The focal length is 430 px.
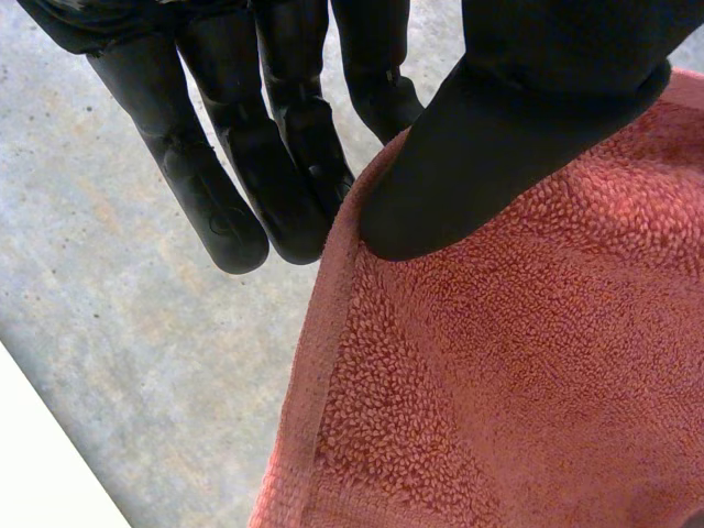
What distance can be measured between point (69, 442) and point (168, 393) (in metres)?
0.147

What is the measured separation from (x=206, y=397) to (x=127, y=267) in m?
0.227

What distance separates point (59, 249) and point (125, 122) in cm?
21.7

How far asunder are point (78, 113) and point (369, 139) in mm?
453

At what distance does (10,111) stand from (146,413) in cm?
50.7

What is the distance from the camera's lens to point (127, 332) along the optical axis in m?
0.632

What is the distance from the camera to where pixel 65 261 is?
640 millimetres

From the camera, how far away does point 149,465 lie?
611 millimetres

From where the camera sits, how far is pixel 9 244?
639 millimetres

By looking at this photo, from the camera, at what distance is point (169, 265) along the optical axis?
0.646m

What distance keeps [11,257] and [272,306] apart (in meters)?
0.395

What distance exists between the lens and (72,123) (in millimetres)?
662

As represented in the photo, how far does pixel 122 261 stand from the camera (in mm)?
644

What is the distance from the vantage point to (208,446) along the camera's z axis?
618 millimetres

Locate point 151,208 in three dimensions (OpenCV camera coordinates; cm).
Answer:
(-30.7, -9.0, 65.4)

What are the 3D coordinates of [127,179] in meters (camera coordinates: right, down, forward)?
(-0.347, -0.135, 0.658)

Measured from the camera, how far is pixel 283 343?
64.0 centimetres

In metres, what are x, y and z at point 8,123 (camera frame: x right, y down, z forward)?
(-0.529, -0.221, 0.656)
